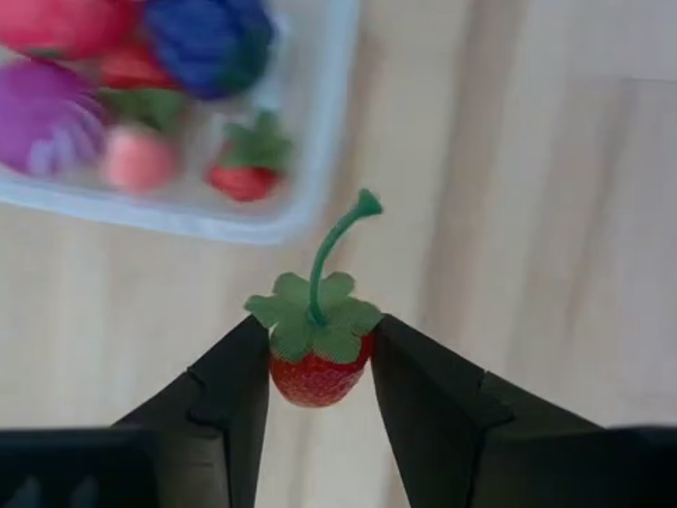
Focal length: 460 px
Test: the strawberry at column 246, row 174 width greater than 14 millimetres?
Yes
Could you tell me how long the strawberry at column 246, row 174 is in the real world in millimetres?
41
